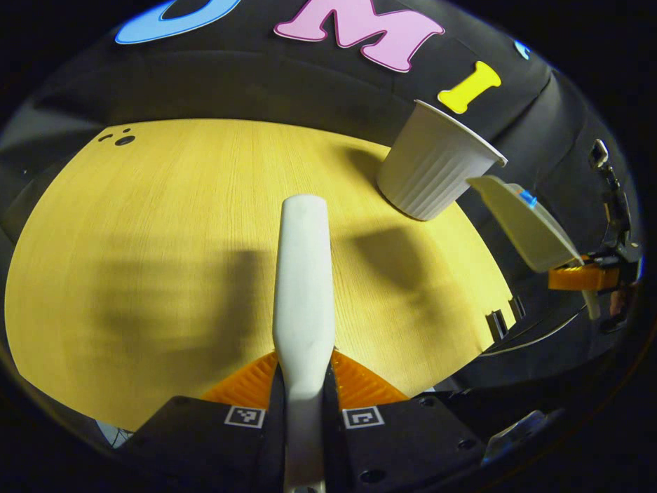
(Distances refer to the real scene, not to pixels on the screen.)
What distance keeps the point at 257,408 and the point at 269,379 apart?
2.8 cm

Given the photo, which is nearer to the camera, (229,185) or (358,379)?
(358,379)

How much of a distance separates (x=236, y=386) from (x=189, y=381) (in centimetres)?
12.1

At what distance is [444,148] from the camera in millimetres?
299

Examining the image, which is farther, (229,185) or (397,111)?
(397,111)

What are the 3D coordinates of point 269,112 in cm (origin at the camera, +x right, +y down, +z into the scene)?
(-14.0, -39.8, 47.3)

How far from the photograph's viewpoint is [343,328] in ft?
0.81

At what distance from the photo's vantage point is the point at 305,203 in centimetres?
16.2

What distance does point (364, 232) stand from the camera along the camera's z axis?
0.36 m

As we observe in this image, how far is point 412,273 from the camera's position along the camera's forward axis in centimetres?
34.8

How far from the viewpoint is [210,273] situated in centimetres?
22.0

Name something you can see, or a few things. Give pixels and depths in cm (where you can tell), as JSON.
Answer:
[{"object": "dustpan", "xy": [523, 221]}, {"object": "wooden table", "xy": [168, 205], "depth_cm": 24.4}, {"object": "small broom", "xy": [303, 273], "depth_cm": 13.0}, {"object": "bin", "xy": [435, 165], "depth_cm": 33.2}]

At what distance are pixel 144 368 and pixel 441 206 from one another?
53.7 cm

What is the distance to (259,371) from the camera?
10.4cm

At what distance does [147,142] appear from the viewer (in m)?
0.29

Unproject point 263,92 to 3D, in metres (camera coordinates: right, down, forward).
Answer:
(-0.142, -0.429, 0.406)

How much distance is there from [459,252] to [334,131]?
0.49 meters

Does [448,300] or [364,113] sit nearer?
[448,300]
